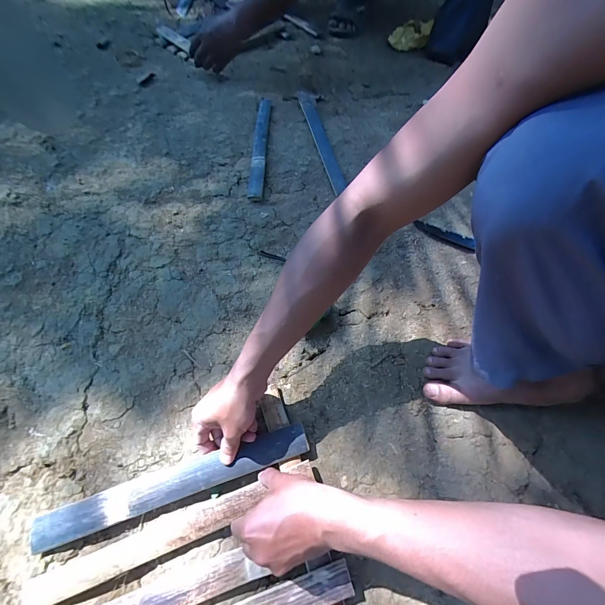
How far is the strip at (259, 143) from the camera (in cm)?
71.5
